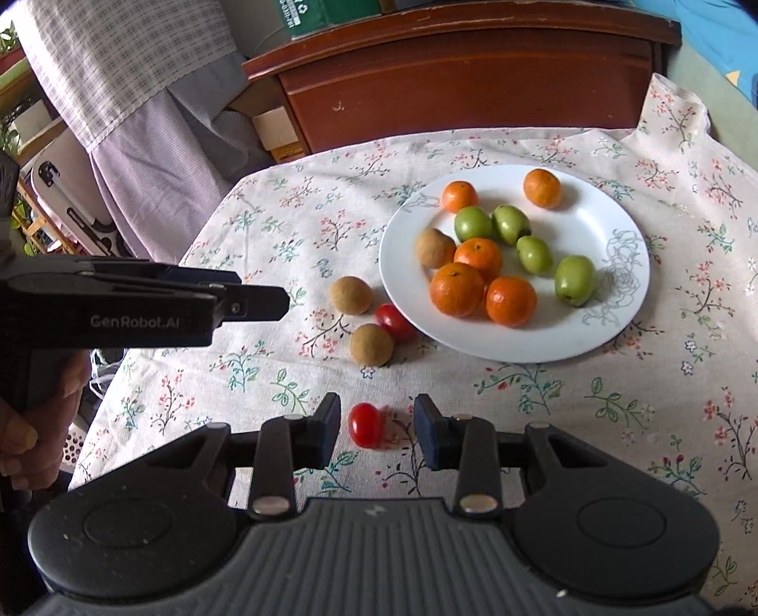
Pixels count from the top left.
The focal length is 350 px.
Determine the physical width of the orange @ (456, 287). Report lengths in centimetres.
3.3 centimetres

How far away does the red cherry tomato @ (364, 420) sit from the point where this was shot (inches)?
7.2 inches

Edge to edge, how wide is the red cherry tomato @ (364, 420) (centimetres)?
1.9 centimetres

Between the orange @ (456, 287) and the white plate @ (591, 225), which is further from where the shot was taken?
the white plate

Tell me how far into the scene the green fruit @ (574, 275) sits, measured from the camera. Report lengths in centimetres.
18.8 centimetres

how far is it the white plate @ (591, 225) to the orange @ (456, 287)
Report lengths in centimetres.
13.9 centimetres

